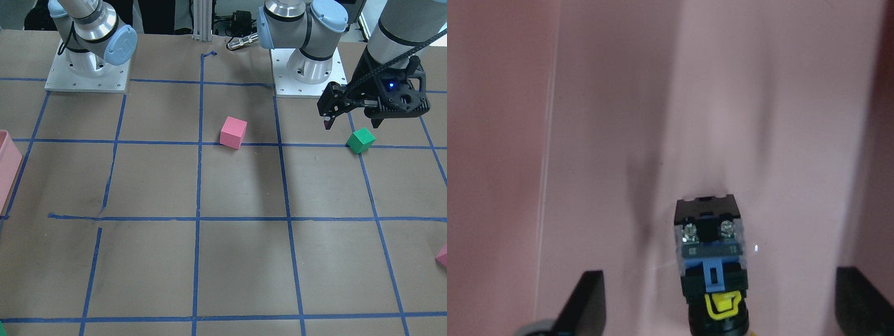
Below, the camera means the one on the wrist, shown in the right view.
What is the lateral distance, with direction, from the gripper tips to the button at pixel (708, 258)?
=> left by 0.004 m
